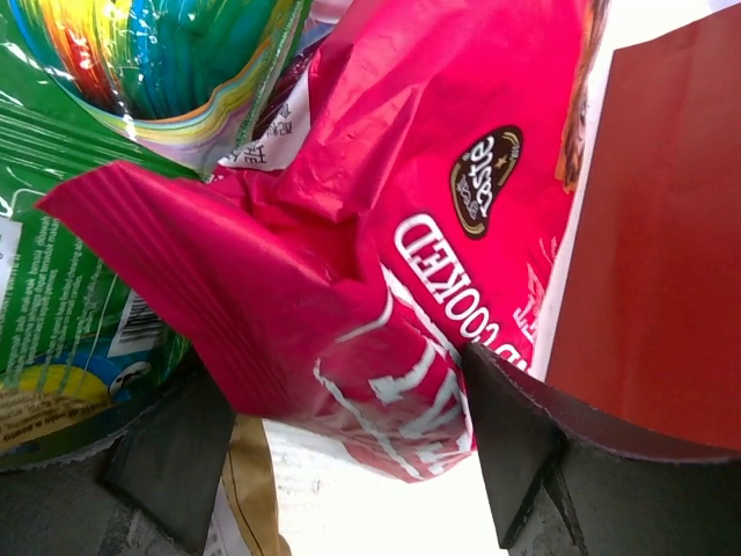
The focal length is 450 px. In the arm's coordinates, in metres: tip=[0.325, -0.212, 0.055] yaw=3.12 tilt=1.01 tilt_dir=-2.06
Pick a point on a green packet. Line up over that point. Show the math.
Green packet: pixel (83, 341)
Going straight down, the gripper lands at: (353, 356)
Error right in the picture ≈ -0.075 m
Error up in the picture ≈ 0.009 m
Picture right, in the arm's axes = (cos(yaw), sin(yaw)) = (cos(3.12), sin(3.12)) = (-1.000, 0.022)
Picture up, in the arm's axes = (-sin(yaw), cos(yaw)) = (-0.022, -1.000)
Move = error right · picture right + error up · picture up = -0.075 · (-1.000, 0.022) + 0.009 · (-0.022, -1.000) = (0.075, -0.011) m
Target = tip + move = (0.325, -0.212) + (0.075, -0.011) = (0.400, -0.223) m
Distance to move = √(0.075² + (-0.011)²) = 0.076 m
Lined up before the move (within 0.02 m)? 0.076 ≥ 0.02, so no
